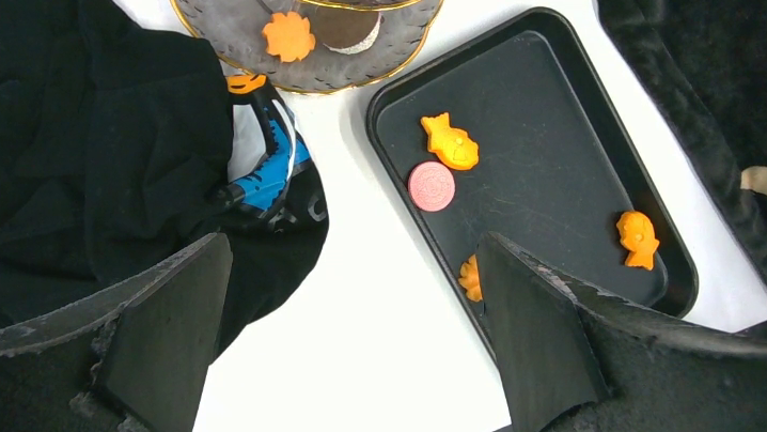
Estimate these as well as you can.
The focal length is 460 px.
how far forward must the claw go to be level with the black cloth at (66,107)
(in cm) 15.8 cm.
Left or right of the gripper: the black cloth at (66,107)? Left.
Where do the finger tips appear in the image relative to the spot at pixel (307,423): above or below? Above.
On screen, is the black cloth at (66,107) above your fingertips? Yes.
